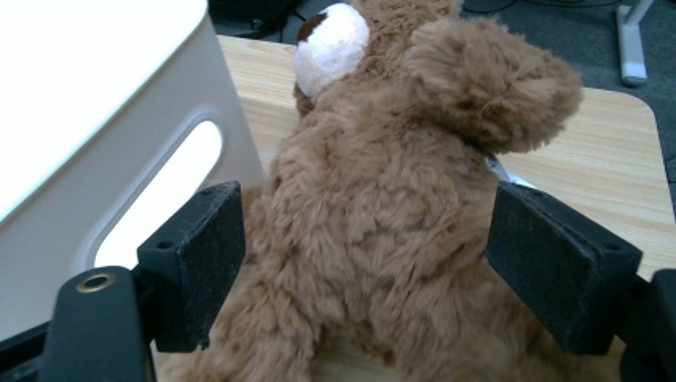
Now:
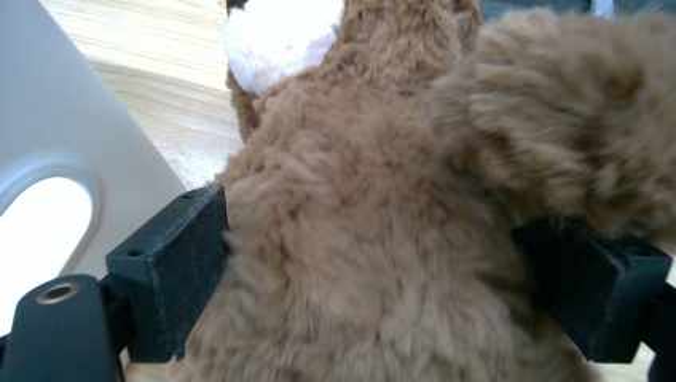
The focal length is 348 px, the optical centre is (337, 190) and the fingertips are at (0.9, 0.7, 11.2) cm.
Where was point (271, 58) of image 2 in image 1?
[323, 69]
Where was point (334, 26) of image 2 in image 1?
[362, 46]
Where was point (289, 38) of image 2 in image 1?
[334, 55]
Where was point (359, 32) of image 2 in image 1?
[379, 49]
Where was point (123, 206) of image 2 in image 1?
[237, 153]
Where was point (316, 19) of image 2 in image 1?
[351, 42]
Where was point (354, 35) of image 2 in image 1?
[376, 51]
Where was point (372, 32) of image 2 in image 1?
[387, 48]
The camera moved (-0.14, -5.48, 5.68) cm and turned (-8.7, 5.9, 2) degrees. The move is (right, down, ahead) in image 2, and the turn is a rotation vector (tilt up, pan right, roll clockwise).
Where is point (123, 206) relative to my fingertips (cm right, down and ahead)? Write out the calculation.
Same point in image 1: (237, 153)
Lens distortion: small
Without the rotation = (237, 153) rotated by (8.7, -5.9, -2) degrees = (191, 100)
Parallax in y = 100 - 206 = -106 px
Pixels from centre = 100 - 190 = -90 px
Depth = (focal length * move down - pixels from centre * move ahead) / parallax = (348 * (-5.48) - (-90) * 5.68) / (-106) = (-1907.04 - (-511.2)) / (-106) = -1395.84 / (-106) = 13.2 cm
Right of the camera = (x - centre x) * depth / focal length = (123 - 337) * 13.2 / 348 = -8.1 cm
Down from the camera = (y - centre y) * depth / focal length = (206 - 190) * 13.2 / 348 = 0.6 cm
Offset = (right, down, depth) - fingertips = (-8.1, 0.6, 13.2) - (0.9, 0.7, 11.2) = (-9.0, -0.1, 2.0) cm
Between the fingers? no
